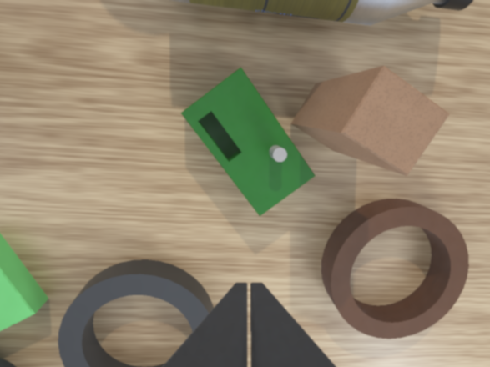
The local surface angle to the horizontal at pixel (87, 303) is 0°.
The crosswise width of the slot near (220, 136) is 1.0 centimeters.
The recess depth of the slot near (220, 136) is 1.7 centimeters.
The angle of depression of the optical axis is 77°.
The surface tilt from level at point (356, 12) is 70°.
